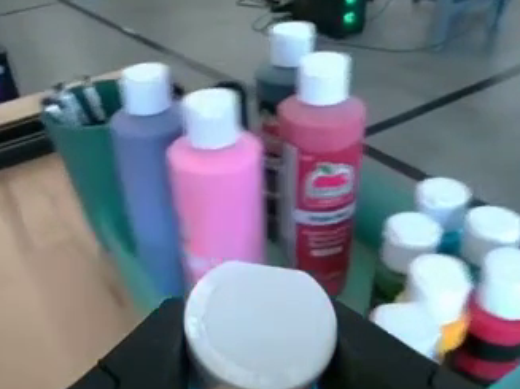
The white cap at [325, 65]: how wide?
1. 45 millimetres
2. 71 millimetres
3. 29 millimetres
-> 3. 29 millimetres
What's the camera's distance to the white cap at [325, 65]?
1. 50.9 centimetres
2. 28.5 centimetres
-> 2. 28.5 centimetres
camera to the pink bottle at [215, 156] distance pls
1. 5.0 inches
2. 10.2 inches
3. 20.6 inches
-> 2. 10.2 inches
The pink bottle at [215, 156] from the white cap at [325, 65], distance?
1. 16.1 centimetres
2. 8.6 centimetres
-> 2. 8.6 centimetres
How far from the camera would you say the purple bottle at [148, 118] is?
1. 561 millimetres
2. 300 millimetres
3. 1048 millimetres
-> 2. 300 millimetres
